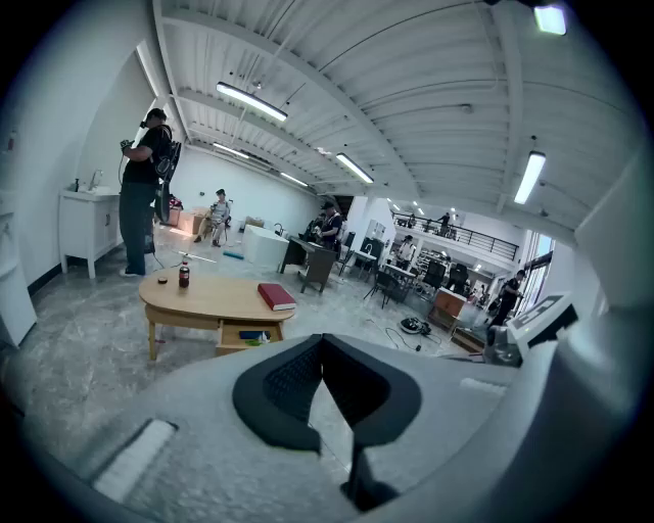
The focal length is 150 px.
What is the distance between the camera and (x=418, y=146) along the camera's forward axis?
2012 millimetres

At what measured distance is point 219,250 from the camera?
113.92 inches

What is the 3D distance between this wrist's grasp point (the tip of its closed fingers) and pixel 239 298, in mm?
982

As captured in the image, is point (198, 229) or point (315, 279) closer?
point (315, 279)

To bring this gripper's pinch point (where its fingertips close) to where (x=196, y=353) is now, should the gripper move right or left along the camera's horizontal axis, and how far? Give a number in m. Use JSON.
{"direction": "left", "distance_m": 0.895}

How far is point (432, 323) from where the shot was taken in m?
2.969

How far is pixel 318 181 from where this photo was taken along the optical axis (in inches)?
215.07

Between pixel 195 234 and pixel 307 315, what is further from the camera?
pixel 195 234

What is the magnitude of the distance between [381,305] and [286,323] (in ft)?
7.184

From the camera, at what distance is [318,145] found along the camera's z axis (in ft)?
10.477

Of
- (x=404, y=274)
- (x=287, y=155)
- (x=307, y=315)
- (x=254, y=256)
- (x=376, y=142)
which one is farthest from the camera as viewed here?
(x=287, y=155)

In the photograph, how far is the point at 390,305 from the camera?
3216mm

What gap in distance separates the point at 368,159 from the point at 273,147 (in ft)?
9.355

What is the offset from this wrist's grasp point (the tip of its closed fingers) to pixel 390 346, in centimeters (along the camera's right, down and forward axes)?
(81.8, 102.9, 158.8)

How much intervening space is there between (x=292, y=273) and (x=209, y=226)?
2.335 meters

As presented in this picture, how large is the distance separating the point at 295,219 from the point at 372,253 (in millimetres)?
3231

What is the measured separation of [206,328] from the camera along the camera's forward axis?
2.297ft

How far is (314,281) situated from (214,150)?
533.6 centimetres

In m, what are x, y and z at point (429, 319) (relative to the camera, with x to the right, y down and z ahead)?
(2.451, 1.381, 3.081)

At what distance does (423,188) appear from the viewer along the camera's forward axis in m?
3.330

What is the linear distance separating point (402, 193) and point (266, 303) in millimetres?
4488

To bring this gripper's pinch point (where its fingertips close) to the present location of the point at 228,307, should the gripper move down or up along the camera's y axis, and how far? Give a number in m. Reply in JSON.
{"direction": "down", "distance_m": 0.217}

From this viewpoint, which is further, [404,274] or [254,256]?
[404,274]

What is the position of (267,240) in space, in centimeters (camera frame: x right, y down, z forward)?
(-111.6, -38.3, 290.3)

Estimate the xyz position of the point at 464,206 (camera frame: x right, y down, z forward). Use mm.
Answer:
(3239, -1238, 2762)

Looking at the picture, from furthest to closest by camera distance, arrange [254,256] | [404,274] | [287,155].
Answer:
1. [287,155]
2. [404,274]
3. [254,256]

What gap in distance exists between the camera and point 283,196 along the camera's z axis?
5445 millimetres
